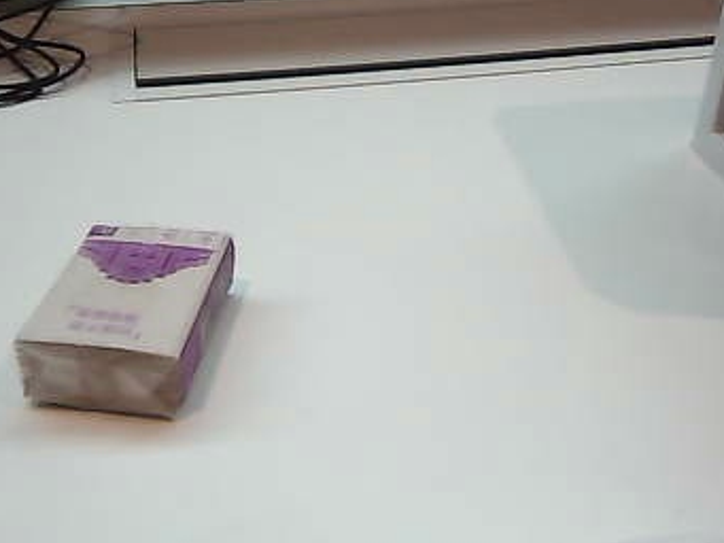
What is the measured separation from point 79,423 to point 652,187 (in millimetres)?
273

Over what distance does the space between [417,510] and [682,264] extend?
0.567ft

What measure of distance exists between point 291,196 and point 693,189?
0.591ft

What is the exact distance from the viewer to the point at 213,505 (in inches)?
10.89

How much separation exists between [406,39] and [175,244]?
30.3 centimetres

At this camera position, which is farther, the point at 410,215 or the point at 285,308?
the point at 410,215

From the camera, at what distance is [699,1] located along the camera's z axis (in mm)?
658

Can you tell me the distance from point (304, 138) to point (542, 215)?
0.428ft

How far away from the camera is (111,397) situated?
30.3 centimetres

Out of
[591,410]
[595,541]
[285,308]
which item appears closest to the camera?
[595,541]

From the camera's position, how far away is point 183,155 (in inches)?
18.30

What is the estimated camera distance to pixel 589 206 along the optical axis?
425mm

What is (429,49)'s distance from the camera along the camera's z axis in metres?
0.584

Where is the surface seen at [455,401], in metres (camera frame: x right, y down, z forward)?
(0.031, 0.043, 0.316)

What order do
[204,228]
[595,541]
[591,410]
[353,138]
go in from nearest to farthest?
[595,541] → [591,410] → [204,228] → [353,138]

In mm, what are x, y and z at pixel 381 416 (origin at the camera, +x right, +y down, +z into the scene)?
(6, 47, 309)

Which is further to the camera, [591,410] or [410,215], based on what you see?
[410,215]

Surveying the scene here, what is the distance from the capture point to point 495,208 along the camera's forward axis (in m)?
0.425

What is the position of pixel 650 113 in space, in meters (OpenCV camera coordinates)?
(0.150, -0.082, 0.508)

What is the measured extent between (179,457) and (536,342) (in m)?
0.133

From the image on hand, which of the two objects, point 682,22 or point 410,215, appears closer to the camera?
point 410,215

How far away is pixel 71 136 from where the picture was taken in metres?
0.482

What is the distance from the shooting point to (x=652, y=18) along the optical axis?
62.9cm
